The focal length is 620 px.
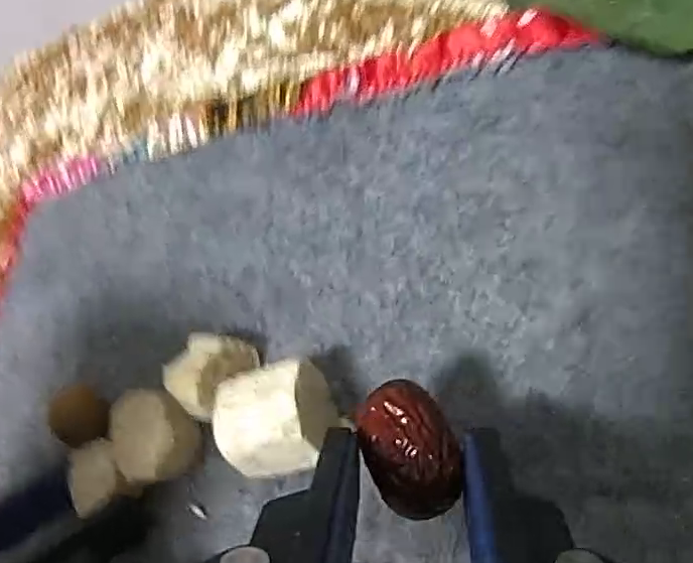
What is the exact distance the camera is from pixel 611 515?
113 mm

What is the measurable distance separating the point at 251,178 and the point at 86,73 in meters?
0.18

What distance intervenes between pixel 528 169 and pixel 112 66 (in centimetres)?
24.0

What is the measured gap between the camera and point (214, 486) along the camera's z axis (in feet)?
0.56

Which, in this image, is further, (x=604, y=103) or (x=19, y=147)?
(x=19, y=147)

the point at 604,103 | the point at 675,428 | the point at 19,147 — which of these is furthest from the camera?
the point at 19,147

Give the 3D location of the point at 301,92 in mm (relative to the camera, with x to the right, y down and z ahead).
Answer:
(-15, -62, 198)

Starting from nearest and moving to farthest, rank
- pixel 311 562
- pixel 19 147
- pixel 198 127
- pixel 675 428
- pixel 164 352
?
pixel 311 562
pixel 675 428
pixel 164 352
pixel 198 127
pixel 19 147

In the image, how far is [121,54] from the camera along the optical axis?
295 mm

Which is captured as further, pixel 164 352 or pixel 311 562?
pixel 164 352

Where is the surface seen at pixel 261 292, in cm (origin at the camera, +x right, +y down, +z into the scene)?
(-2.5, 0.3, 18.1)

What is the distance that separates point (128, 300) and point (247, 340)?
58mm

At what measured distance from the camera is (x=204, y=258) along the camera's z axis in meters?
0.20

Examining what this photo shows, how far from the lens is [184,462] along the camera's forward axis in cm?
17.0

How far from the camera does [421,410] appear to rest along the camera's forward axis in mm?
110

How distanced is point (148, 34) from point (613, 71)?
23.7 cm

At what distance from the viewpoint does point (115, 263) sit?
21.9 cm

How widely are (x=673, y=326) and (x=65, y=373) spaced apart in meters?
0.20

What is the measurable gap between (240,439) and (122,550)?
2.62 inches

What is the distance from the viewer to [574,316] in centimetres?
13.0

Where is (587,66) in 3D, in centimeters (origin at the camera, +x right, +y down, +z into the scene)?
(6.0, -5.5, 14.2)

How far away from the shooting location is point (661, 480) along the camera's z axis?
110mm

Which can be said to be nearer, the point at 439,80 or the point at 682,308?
the point at 682,308
